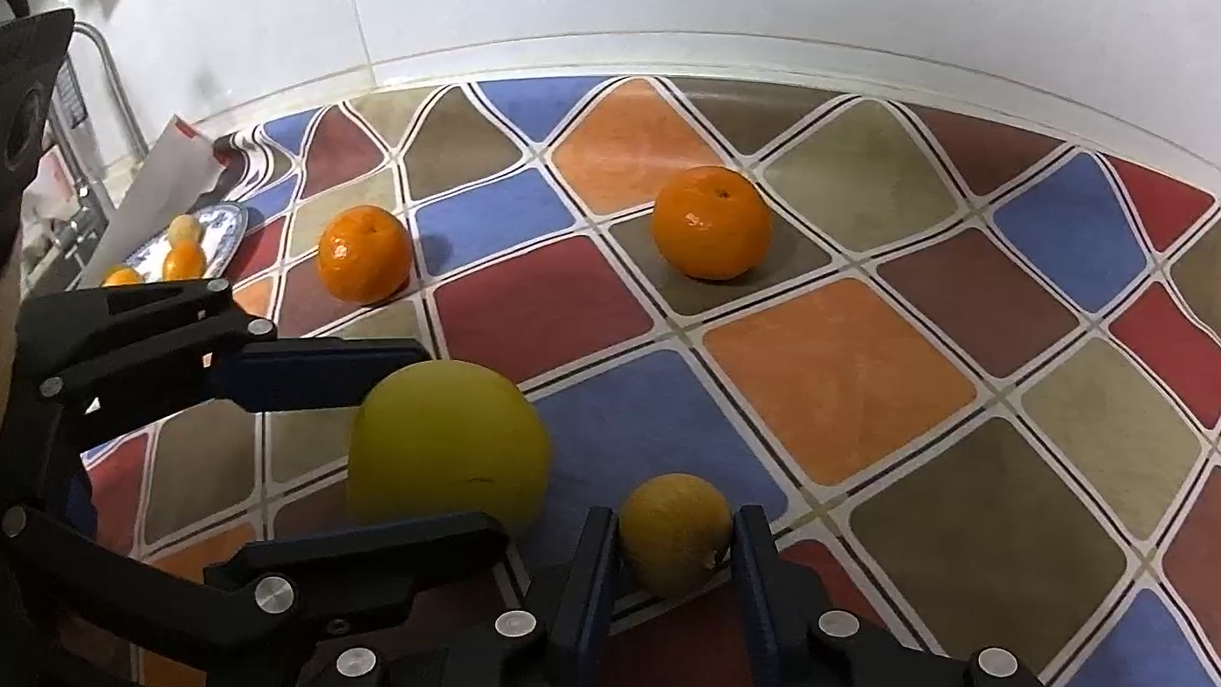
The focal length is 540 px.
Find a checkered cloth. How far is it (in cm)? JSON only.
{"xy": [825, 369], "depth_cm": 16.7}
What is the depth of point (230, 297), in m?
0.114
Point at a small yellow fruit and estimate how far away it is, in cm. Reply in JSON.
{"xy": [677, 532], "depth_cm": 11.2}
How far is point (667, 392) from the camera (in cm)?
16.4
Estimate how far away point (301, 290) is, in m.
0.212
